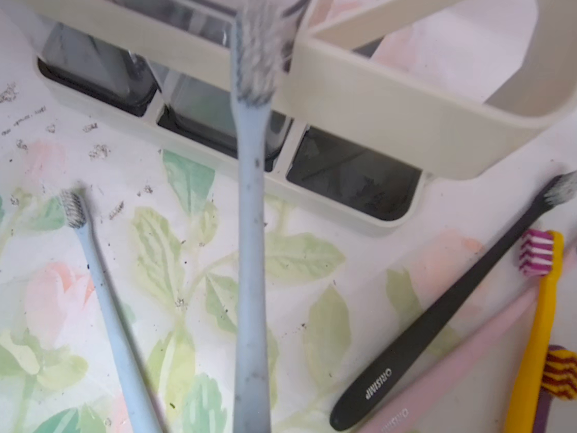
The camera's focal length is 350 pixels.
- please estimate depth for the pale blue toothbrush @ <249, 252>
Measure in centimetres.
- 8.5 centimetres.
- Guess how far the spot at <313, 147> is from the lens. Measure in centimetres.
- 19.7 centimetres.
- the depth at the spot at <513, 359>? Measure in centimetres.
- 19.5 centimetres.
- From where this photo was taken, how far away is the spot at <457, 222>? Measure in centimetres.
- 21.1 centimetres.
